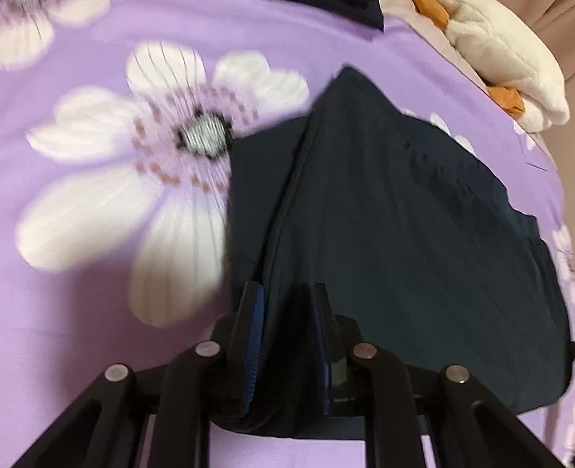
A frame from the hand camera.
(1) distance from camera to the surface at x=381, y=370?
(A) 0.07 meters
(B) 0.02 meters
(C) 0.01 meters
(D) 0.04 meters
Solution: A
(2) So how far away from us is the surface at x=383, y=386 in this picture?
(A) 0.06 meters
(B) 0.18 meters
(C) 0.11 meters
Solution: A
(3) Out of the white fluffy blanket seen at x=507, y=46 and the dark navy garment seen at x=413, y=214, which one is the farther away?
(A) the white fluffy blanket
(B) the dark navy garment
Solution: A
